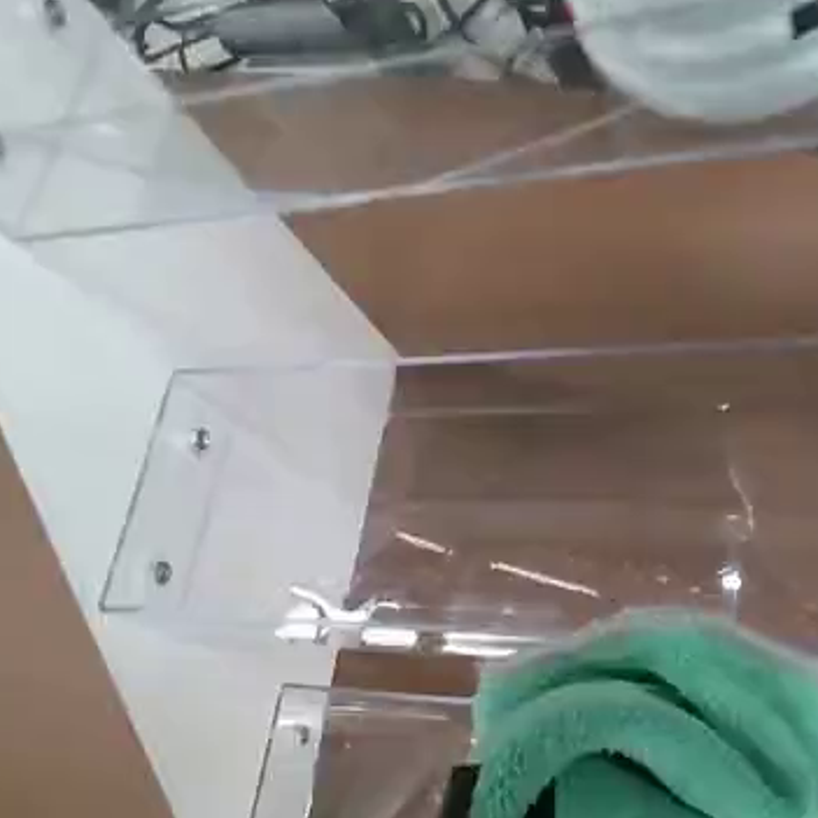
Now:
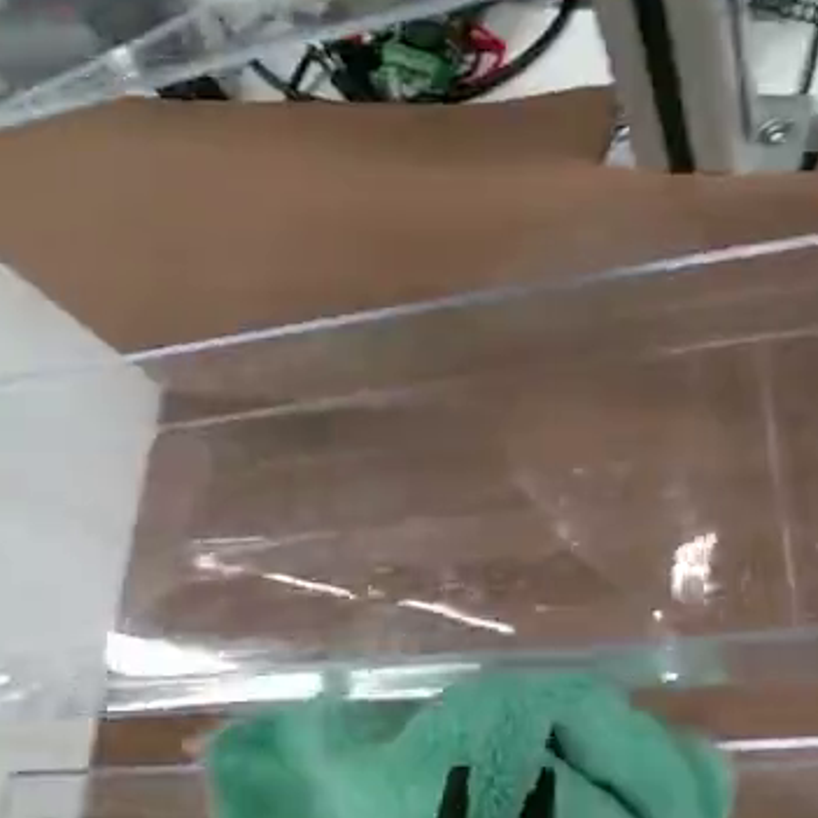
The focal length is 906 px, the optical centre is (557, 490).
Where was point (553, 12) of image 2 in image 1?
hidden
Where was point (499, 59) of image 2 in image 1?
hidden
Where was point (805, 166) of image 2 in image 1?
out of view
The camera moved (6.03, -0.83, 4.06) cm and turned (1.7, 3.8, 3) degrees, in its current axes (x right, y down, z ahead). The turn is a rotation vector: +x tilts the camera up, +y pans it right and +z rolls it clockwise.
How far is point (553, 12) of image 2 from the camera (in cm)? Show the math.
Same point in image 1: hidden, so can't triangulate
Estimated depth ≈ 41.3 cm
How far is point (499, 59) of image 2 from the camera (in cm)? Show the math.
Same point in image 1: hidden, so can't triangulate
Estimated depth ≈ 40.9 cm
